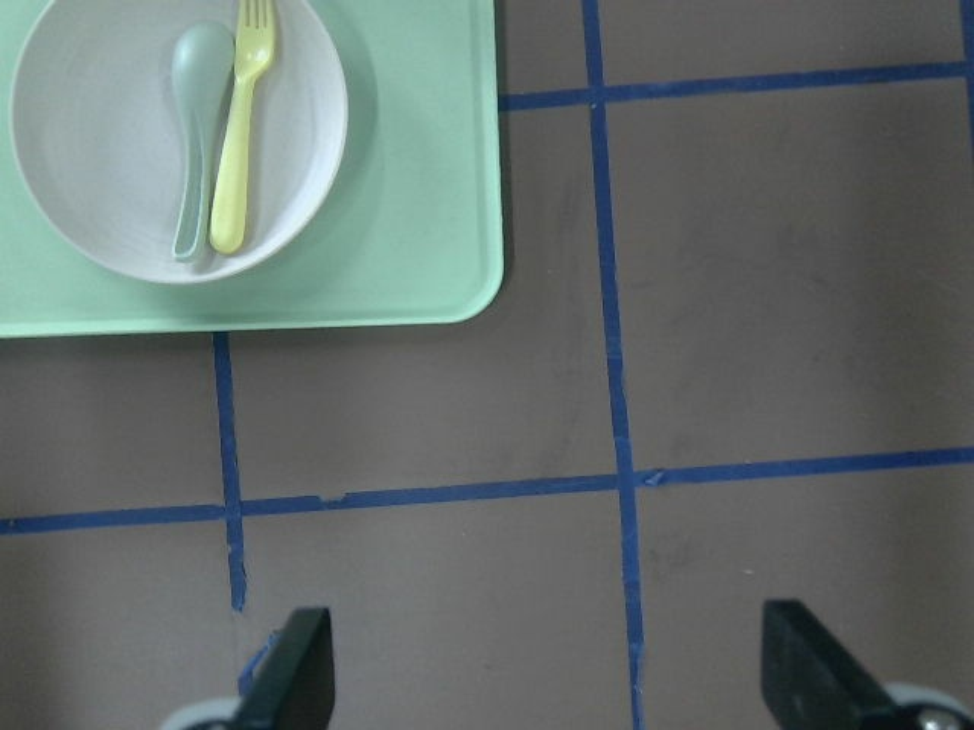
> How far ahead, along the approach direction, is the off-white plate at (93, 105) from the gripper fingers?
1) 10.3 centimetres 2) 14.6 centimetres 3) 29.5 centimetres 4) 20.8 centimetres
3
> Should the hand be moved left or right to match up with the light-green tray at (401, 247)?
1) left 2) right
1
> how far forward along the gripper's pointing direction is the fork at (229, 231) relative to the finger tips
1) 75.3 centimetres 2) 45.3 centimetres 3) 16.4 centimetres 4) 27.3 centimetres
4
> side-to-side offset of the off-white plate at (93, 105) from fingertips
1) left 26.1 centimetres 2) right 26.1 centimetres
1
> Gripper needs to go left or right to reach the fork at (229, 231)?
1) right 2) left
2
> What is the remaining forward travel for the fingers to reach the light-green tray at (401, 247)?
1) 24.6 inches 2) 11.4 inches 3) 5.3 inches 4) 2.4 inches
2
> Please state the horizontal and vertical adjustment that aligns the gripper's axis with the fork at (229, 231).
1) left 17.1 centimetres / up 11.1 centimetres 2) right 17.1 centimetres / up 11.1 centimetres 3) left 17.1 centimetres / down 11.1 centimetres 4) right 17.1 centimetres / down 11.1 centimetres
1
